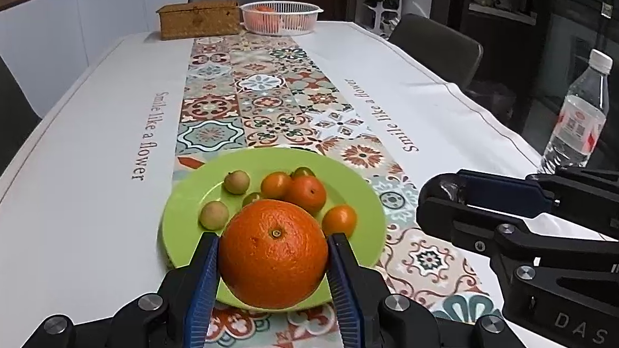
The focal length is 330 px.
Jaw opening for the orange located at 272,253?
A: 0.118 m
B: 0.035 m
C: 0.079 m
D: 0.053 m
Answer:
B: 0.035 m
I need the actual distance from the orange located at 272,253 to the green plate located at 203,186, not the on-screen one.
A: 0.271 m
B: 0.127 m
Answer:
A: 0.271 m
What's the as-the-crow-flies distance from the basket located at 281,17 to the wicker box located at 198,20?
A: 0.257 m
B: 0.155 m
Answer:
A: 0.257 m
